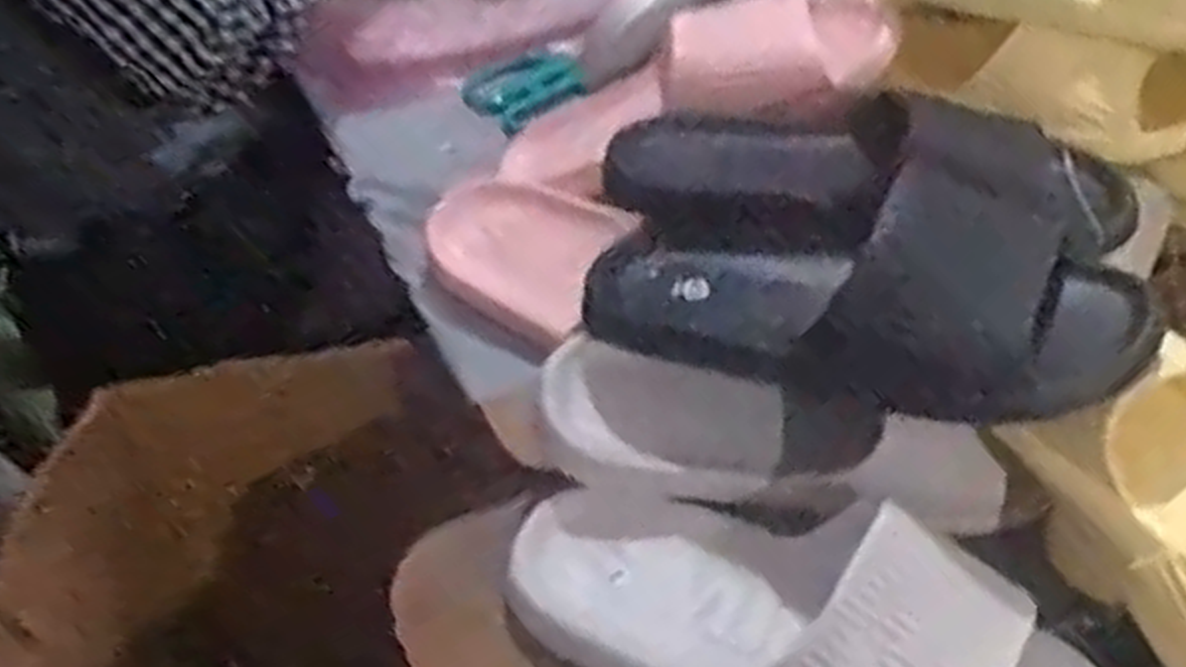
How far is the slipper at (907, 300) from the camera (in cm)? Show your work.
Opposite edges: (610, 249), (1149, 363)
Physical span parallel to the image plane ≈ 25.7 cm
Span in the image = √((1149 − 610)² + (363 − 249)²) = 551 px
Focal length ≈ 1270 px
Distance from the camera = focal length × physical span / span in the image = 1270 × 25.7 / 551 = 59.2 cm
